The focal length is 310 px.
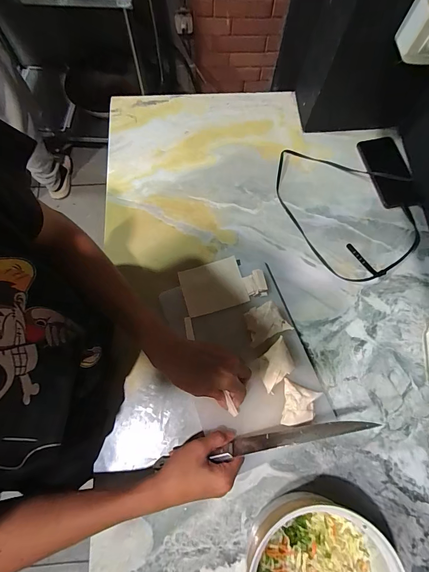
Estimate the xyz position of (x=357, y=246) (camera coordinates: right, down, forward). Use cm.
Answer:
(25.9, -7.1, 56.9)

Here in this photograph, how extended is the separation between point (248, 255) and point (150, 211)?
199 millimetres

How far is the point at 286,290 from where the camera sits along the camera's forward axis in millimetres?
542

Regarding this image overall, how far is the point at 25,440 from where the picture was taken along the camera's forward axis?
0.304 m

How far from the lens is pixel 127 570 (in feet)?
1.364

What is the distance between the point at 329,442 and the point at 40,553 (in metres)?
0.385

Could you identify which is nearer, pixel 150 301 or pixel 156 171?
pixel 150 301

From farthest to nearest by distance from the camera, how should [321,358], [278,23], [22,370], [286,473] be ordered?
[278,23] → [321,358] → [286,473] → [22,370]

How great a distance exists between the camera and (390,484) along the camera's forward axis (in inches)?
17.83

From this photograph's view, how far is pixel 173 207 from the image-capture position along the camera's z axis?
58.8cm

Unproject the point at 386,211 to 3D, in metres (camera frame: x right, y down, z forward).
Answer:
(0.324, -0.141, 0.594)

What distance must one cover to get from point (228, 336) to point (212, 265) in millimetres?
126

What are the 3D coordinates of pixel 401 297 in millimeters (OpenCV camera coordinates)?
(322, 20, 540)

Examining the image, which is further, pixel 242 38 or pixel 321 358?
pixel 242 38

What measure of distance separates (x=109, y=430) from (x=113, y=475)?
0.195 ft

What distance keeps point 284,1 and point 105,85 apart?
0.878m

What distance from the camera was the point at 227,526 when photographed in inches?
17.02

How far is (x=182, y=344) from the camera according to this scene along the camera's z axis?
423mm

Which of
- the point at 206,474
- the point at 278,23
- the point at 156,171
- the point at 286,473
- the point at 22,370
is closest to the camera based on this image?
the point at 22,370

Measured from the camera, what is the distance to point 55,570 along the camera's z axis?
1075 millimetres

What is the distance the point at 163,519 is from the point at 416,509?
355 mm

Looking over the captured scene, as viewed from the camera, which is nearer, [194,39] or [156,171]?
[156,171]

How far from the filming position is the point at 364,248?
0.568m
